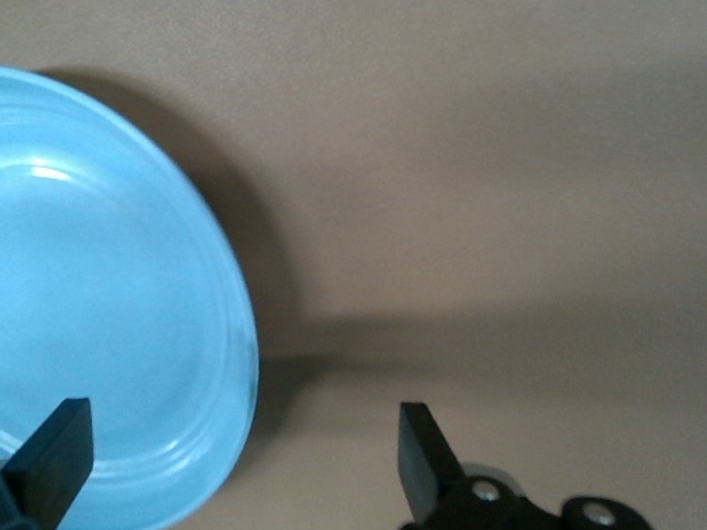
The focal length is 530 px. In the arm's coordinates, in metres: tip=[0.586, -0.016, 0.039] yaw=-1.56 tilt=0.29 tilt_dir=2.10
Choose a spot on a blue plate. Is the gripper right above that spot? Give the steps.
Blue plate: pixel (38, 302)
Spot straight below the gripper: (281, 352)
Gap right in the image ≈ -0.104 m
Gap up in the image ≈ 0.013 m
Image right, in the arm's axes = (cos(yaw), sin(yaw)) = (cos(-1.56), sin(-1.56)) = (0.011, -1.000)
Image up, in the arm's axes = (-sin(yaw), cos(yaw)) = (1.000, 0.011)
Move = gap right * image right + gap up * image up = -0.104 * (0.011, -1.000) + 0.013 * (1.000, 0.011) = (0.012, 0.104) m
Goal = tip + move = (0.586, -0.016) + (0.012, 0.104) = (0.598, 0.088) m
Length of the move = sqrt(0.012^2 + 0.104^2) = 0.105 m
Lined up (within 0.02 m)? 0.105 >= 0.02, so no
